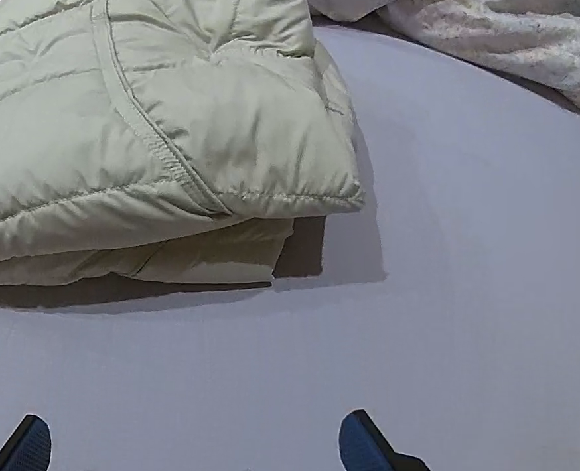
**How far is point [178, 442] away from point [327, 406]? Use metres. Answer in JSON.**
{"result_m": 0.095}

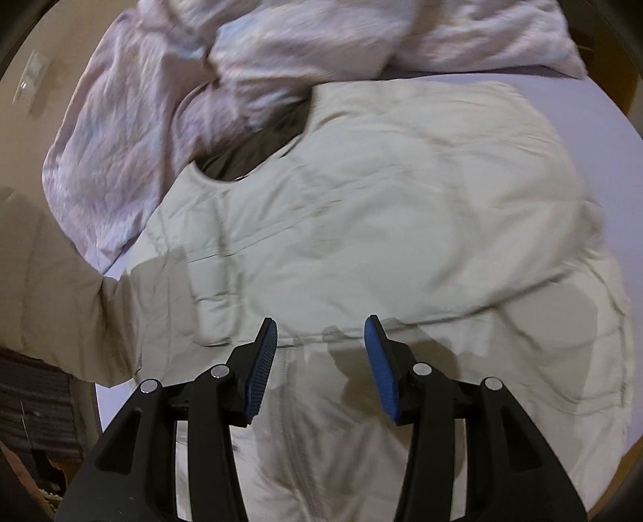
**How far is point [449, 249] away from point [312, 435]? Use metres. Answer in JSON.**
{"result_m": 0.147}

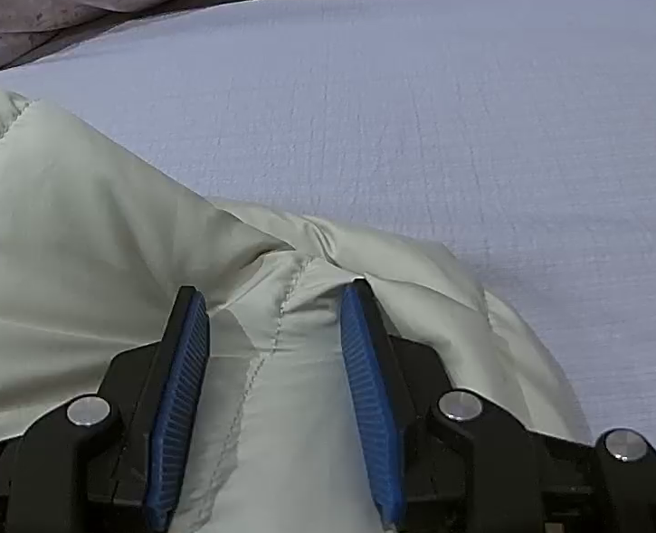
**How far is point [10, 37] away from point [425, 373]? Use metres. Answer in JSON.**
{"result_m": 0.307}

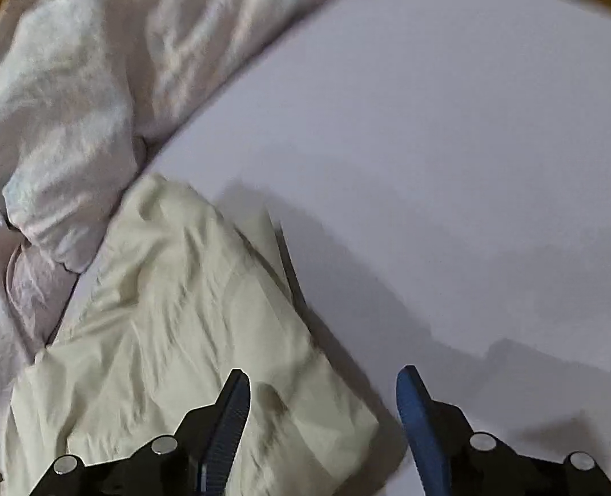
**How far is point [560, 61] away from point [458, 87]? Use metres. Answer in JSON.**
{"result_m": 0.092}

